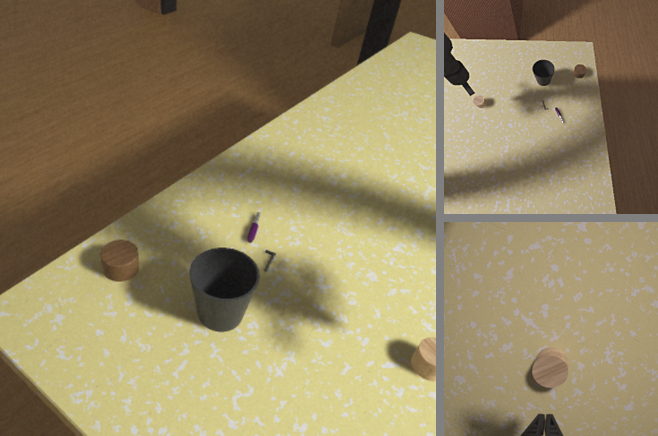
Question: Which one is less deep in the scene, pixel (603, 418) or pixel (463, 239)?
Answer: pixel (463, 239)

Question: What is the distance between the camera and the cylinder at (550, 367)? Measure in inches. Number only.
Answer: 7.8

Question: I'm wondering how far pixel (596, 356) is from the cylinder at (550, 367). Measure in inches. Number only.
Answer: 2.5

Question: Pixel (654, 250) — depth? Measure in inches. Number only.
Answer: 7.4

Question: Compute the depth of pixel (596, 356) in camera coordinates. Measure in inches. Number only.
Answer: 8.8

